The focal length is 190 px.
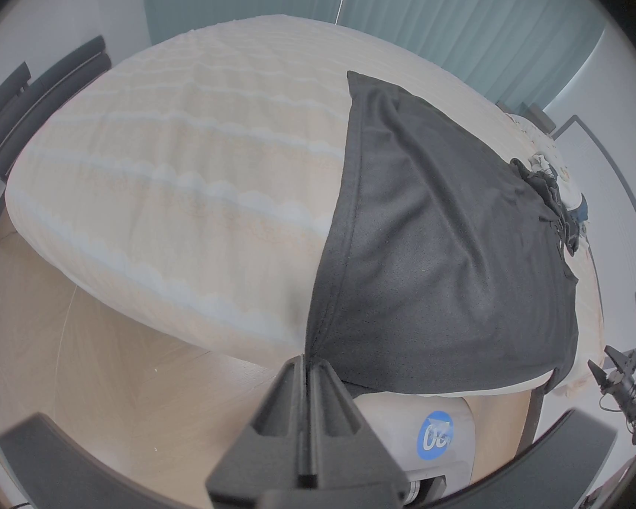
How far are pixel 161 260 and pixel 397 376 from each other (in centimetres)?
17.8

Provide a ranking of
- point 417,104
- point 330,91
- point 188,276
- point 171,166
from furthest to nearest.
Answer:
point 417,104, point 330,91, point 171,166, point 188,276

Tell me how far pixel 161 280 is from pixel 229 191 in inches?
3.02

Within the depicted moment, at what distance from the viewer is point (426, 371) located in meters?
0.121

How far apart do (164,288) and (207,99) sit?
21.2 cm

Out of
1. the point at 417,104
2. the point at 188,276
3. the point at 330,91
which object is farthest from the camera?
the point at 417,104

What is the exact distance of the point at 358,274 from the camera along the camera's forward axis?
0.402 feet

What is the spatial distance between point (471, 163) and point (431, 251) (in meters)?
0.198

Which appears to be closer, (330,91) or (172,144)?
(172,144)

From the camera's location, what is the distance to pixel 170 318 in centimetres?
9.8

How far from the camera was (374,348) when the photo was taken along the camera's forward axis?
114 mm

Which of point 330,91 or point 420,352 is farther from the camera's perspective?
point 330,91

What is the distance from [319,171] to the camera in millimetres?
150

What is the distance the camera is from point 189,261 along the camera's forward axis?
0.104 meters

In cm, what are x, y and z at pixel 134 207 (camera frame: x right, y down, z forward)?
(-13.6, -3.7, 10.6)

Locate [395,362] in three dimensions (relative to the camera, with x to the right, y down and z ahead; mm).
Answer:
(54, 73, 116)

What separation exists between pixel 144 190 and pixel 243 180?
0.082 metres

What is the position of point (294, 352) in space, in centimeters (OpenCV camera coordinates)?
(-1.4, 6.0, 10.8)

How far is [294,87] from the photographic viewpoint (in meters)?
0.202

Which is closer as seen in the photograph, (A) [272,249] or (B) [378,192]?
(A) [272,249]

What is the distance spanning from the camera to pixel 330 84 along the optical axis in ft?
0.740

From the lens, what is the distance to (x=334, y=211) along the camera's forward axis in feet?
0.452
